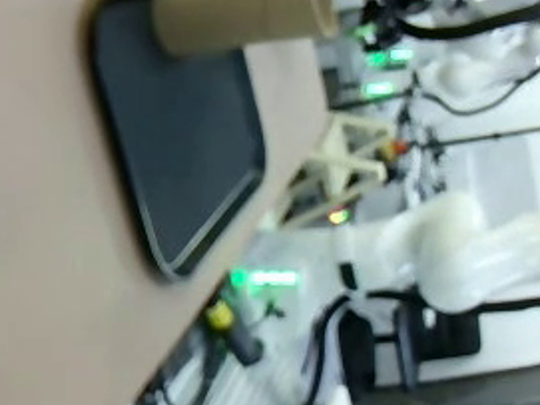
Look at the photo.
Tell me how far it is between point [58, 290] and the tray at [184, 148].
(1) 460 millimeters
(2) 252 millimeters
(2) 252 millimeters
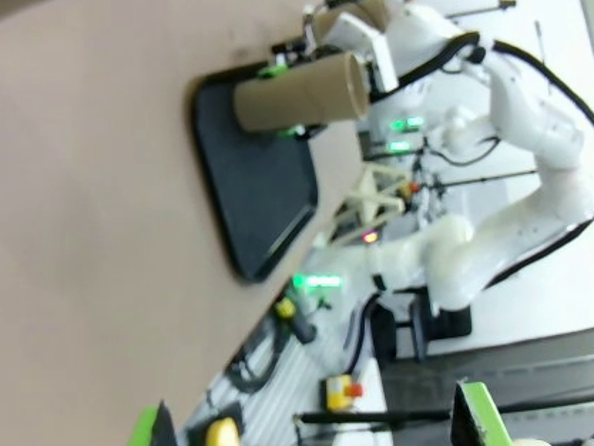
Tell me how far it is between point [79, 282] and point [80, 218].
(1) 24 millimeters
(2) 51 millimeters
(2) 51 millimeters
